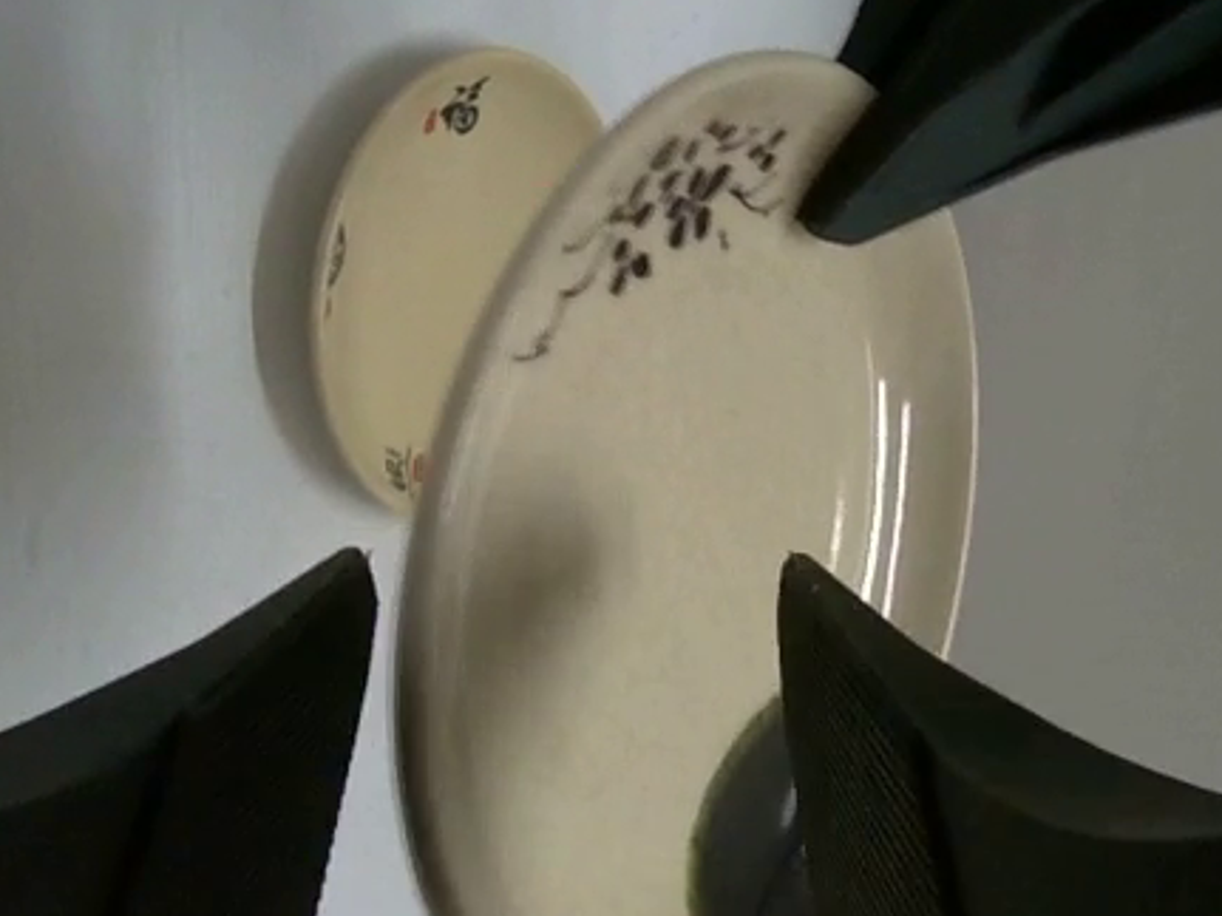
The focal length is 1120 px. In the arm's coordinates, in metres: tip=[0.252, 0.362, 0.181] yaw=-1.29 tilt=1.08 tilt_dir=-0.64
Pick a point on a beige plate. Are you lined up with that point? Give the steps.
Beige plate: pixel (460, 160)
Where the gripper would land if lowered straight down: (539, 566)
Error right in the image ≈ 0.163 m (measured in the arm's xy plane; from this camera angle, the point appears left of the landing spot)
Error up in the image ≈ 0.038 m
Image right, in the arm's axes = (cos(yaw), sin(yaw)) = (cos(-1.29), sin(-1.29)) = (0.277, -0.961)
Image up, in the arm's axes = (-sin(yaw), cos(yaw)) = (0.961, 0.277)
Move = error right × image right + error up × image up = 0.163 × (0.277, -0.961) + 0.038 × (0.961, 0.277) = (0.082, -0.146) m
New position = tip + move = (0.252, 0.362) + (0.082, -0.146) = (0.334, 0.216) m
Length of the move = √(0.082² + (-0.146)²) = 0.167 m
Lined up (within 0.02 m)? 0.167 ≥ 0.02, so no
